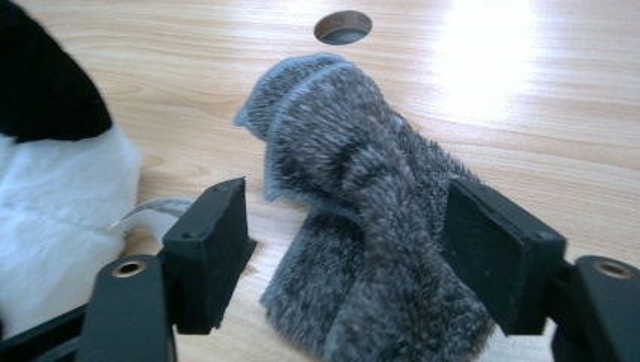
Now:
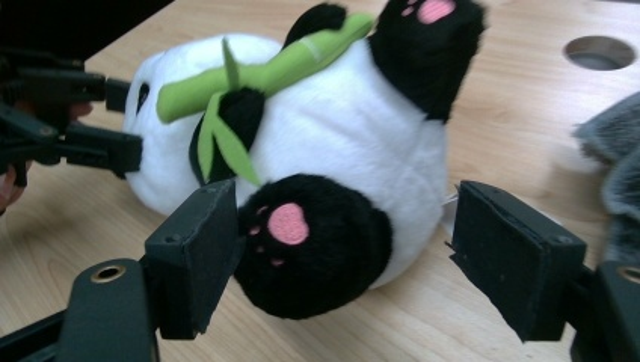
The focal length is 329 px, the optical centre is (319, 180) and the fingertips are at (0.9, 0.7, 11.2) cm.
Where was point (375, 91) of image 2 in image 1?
out of view
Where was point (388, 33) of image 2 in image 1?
out of view
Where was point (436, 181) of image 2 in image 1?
[64, 209]
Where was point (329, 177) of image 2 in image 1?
out of view
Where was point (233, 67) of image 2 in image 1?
out of view
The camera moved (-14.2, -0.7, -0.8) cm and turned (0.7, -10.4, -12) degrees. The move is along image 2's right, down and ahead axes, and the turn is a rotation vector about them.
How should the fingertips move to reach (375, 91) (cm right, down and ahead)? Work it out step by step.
Match in image 1: out of view, so can't triangulate
Estimated depth ~ 15.0 cm
Right of the camera = (x - centre x) * depth / focal length = (375 - 319) * 15.0 / 329 = 2.6 cm
Down from the camera = (y - centre y) * depth / focal length = (91 - 180) * 15.0 / 329 = -4.1 cm
Offset = (right, down, depth) - fingertips = (2.6, -4.1, 15.0) - (0.9, 0.7, 11.2) = (1.7, -4.8, 3.8) cm
Is that point where the fingertips would close? no
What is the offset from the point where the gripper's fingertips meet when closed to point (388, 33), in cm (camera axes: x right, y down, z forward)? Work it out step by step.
Match in image 1: out of view, so can't triangulate
Estimated depth ~ 14.7 cm
Right of the camera = (x - centre x) * depth / focal length = (388 - 319) * 14.7 / 329 = 3.1 cm
Down from the camera = (y - centre y) * depth / focal length = (33 - 180) * 14.7 / 329 = -6.6 cm
Offset = (right, down, depth) - fingertips = (3.1, -6.6, 14.7) - (0.9, 0.7, 11.2) = (2.2, -7.3, 3.5) cm
Is that point where the fingertips would close? no
